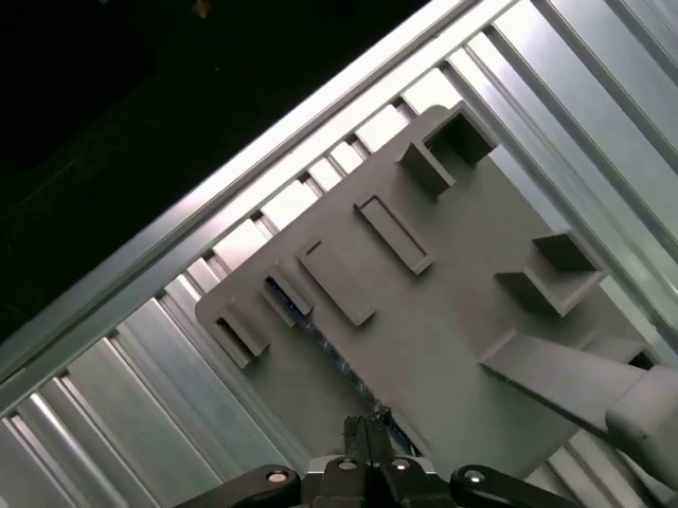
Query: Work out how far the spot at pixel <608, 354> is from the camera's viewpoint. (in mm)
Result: Around 238 millimetres.
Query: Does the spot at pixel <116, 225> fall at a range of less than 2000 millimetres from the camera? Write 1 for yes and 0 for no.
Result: 1
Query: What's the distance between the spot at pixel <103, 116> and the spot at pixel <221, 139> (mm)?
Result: Roughly 304 millimetres in a straight line.
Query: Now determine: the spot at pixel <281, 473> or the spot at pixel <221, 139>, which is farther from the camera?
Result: The spot at pixel <221, 139> is more distant.
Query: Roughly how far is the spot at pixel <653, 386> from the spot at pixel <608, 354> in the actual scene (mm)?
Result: 119 millimetres
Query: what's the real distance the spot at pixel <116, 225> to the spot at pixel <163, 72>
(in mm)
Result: Around 405 millimetres.
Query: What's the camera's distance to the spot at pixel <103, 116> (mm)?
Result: Looks like 1041 millimetres.
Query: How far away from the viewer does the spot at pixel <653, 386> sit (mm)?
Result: 133 millimetres or so.
